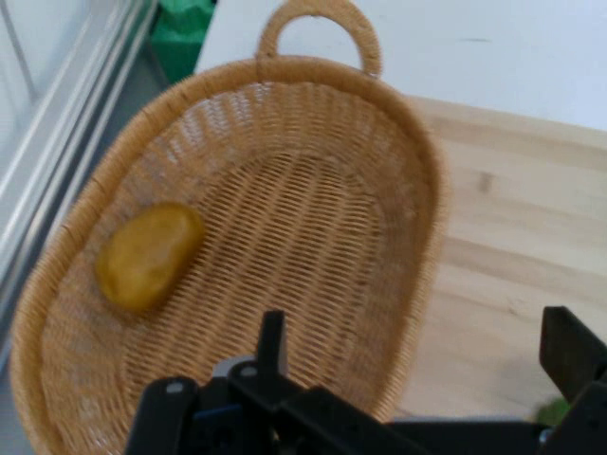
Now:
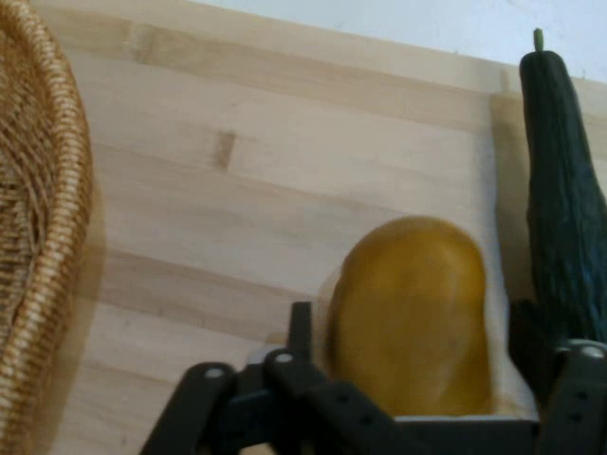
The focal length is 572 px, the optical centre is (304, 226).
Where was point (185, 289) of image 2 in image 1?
[471, 253]
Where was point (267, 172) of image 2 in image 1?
[514, 195]
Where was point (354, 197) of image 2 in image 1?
[568, 210]
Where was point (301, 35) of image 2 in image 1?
[527, 122]
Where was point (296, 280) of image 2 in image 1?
[536, 251]
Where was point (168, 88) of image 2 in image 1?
[450, 150]
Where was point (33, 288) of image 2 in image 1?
[434, 225]
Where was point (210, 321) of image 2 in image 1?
[487, 270]
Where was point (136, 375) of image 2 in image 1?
[449, 293]
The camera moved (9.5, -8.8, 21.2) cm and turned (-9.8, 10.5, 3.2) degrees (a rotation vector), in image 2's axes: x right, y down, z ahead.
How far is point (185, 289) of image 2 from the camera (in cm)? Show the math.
Match in image 1: (471, 253)
Lens distortion: small
Without the rotation = (471, 253) rotated by (9.8, -10.5, -3.2) degrees = (361, 149)
Parallax in x = 361 − 185 = 176 px
Pixels from centre = 361 − 304 = 57 px
Depth = (focal length × move right − pixels from centre × move ahead) ÷ parallax = (572 × 9.5 − 57 × 21.2) ÷ 176 = (5434 − 1208.4) ÷ 176 = 4225.6 ÷ 176 = 24.0 cm
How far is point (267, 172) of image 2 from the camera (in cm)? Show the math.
Match in image 1: (514, 195)
Lens distortion: small
Without the rotation = (514, 195) rotated by (9.8, -10.5, -3.2) degrees = (400, 90)
Parallax in x = 400 − 267 = 133 px
Pixels from centre = 400 − 304 = 96 px
Depth = (focal length × move right − pixels from centre × move ahead) ÷ parallax = (572 × 9.5 − 96 × 21.2) ÷ 133 = (5434 − 2035.2) ÷ 133 = 3398.8 ÷ 133 = 25.6 cm
